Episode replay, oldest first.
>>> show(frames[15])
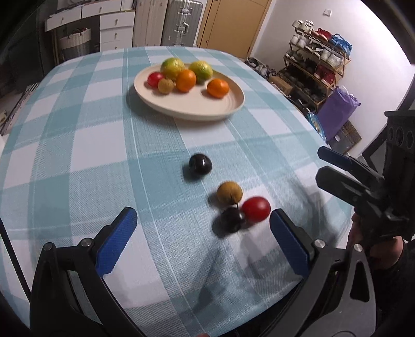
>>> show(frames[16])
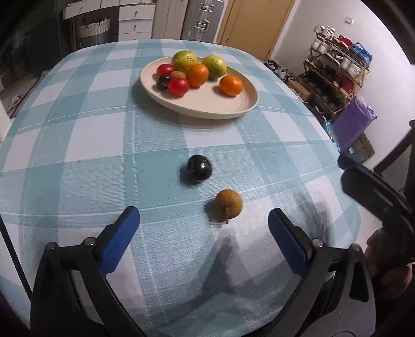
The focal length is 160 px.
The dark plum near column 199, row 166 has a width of 2.8 cm.
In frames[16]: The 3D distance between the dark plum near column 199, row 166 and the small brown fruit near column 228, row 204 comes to 5.0 cm.
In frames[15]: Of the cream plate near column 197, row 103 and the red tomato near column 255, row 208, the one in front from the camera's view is the red tomato.
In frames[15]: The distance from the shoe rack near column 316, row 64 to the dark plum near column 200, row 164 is 211.7 cm.
